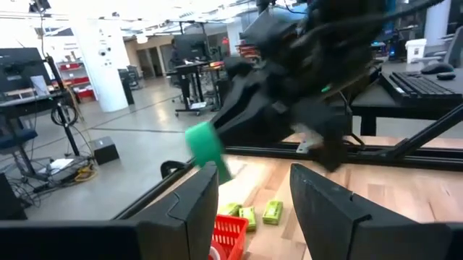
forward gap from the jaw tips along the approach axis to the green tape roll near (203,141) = 4.1 inches
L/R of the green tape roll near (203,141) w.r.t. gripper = left
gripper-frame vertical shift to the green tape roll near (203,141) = down 1.0 inches
